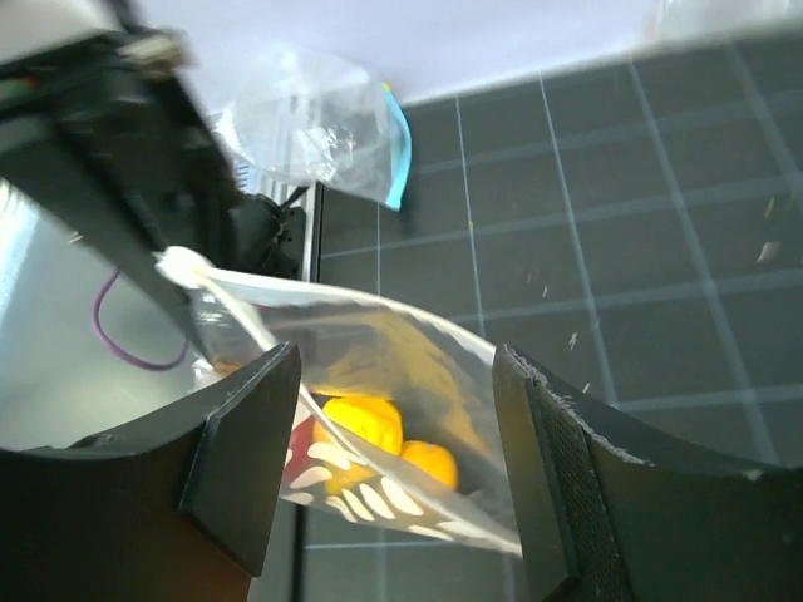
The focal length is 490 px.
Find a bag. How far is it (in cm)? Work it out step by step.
Pixel: (310, 119)
Edge pixels: (303, 184), (336, 57)
Apparent size = sqrt((336 - 303)**2 + (184 - 57)**2) = 131 px
Physical size ~ 17.1 cm
Depth = focal length * physical size / apparent size = 490 * 17.1 / 131 = 64.0 cm
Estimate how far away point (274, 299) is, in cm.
18.9
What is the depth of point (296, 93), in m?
0.632
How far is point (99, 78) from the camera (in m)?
0.152
